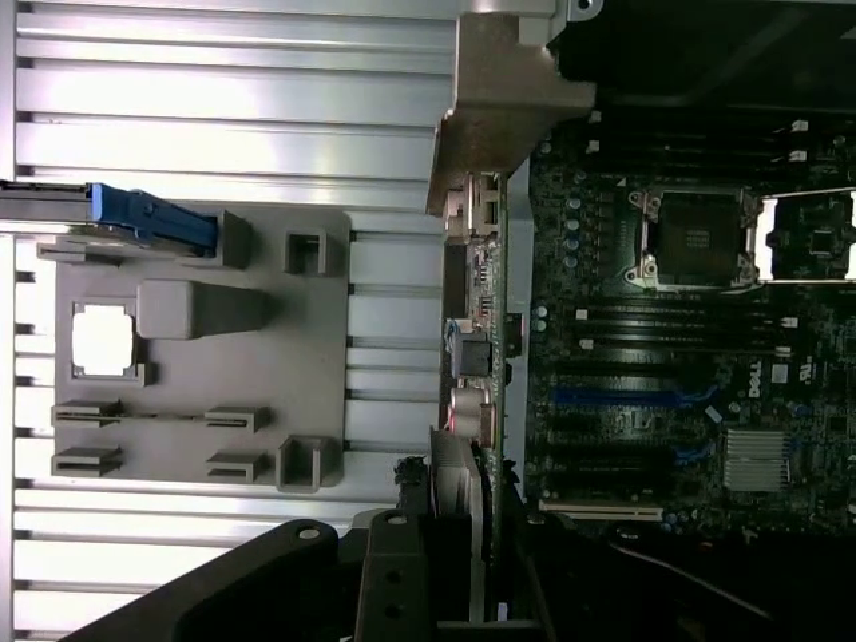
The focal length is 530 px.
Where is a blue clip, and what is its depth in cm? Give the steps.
Position in the image: (141, 213)
Edge pixels: (143, 245), (160, 198)
Size in pixels = sqrt((160 - 143)^2 + (245 - 198)^2) = 50 px
Real size ≈ 2.6 cm
Distance = focal length * real size / size in pixels = 530 * 2.6 / 50 = 27.6 cm
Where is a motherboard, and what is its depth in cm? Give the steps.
Position in the image: (693, 320)
Edge pixels: (689, 532), (696, 112)
Size in pixels = sqrt((696 - 689)^2 + (532 - 112)^2) = 420 px
Real size ≈ 30.6 cm
Distance = focal length * real size / size in pixels = 530 * 30.6 / 420 = 38.6 cm
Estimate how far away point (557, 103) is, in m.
0.089
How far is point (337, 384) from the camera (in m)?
0.396
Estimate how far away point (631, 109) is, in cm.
37.1
